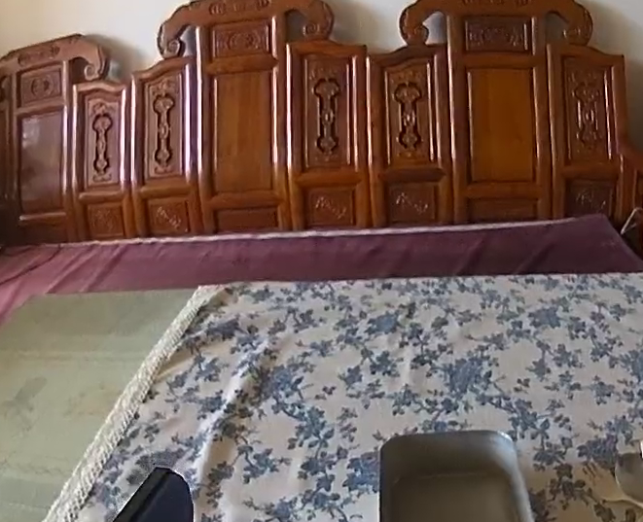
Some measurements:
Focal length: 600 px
Find the distance between the spot at pixel (x=361, y=9) and the camera.
Answer:
Its depth is about 157 cm.
I'm wondering how far the spot at pixel (x=361, y=9) is from the spot at pixel (x=608, y=210).
Answer:
Around 88 cm, point to point.
In this picture, how far from the camera is the spot at pixel (x=464, y=116)?
Answer:
Looks like 153 cm.
